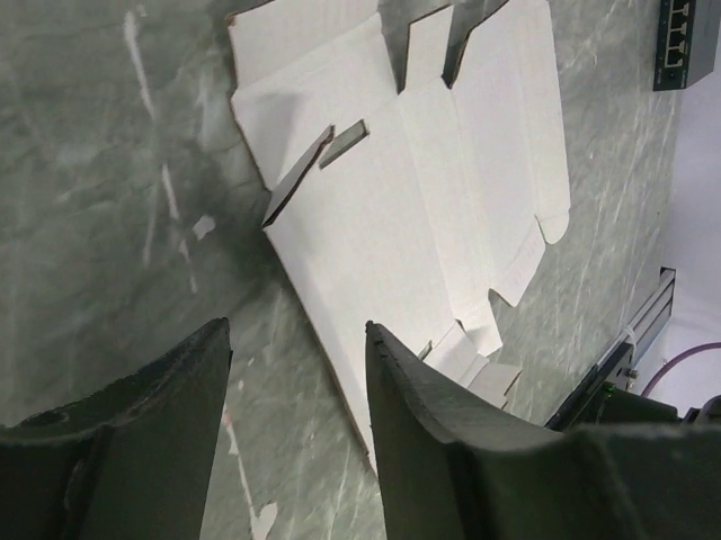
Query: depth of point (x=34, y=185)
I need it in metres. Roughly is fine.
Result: Depth: 0.11 m.
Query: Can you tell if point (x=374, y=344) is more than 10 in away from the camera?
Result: No.
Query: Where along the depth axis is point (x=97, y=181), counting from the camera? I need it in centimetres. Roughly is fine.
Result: Roughly 13 cm.
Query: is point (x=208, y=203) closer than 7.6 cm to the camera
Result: No.
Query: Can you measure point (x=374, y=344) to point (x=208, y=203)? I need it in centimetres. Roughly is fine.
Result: They're about 7 cm apart.
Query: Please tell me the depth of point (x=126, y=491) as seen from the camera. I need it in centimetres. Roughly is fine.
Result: About 7 cm from the camera.
